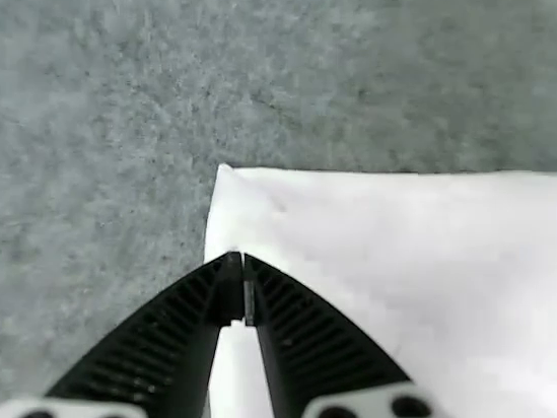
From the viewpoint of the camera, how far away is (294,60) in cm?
15.5

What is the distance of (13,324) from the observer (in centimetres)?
16.0

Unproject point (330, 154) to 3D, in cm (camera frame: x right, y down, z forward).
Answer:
(1.8, -1.9, 16.4)

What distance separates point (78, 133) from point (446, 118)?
0.128m

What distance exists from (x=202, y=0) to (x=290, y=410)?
123 millimetres

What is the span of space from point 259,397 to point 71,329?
74mm

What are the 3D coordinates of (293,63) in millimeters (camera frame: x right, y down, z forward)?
(5, -49, 155)

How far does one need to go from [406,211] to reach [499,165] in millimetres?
39

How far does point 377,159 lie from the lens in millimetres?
167

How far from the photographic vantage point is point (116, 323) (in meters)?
0.165

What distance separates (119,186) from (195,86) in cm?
4.2

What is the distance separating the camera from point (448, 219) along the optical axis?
17.6 cm

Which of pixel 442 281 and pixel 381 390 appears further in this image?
pixel 442 281

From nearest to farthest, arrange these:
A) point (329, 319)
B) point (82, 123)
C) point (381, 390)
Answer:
1. point (381, 390)
2. point (329, 319)
3. point (82, 123)

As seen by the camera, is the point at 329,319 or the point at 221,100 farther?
the point at 221,100

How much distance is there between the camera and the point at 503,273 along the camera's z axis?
185 mm

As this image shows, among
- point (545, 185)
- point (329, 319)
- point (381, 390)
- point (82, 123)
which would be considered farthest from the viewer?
point (545, 185)

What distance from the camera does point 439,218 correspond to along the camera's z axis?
0.576ft

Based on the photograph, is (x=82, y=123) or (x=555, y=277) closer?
(x=82, y=123)

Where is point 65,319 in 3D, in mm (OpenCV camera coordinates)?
(-75, 39, 162)

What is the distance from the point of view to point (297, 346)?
0.310 ft

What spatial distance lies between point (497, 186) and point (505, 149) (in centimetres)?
1.4

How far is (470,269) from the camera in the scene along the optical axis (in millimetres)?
182
